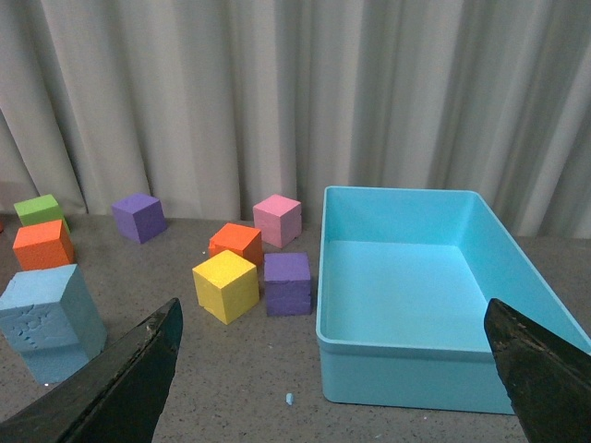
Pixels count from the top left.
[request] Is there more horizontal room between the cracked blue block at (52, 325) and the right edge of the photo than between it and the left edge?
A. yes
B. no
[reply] A
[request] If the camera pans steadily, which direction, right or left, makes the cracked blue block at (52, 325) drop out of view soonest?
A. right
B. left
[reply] A
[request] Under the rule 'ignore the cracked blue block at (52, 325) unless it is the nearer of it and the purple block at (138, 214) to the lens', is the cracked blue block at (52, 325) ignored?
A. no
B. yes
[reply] A
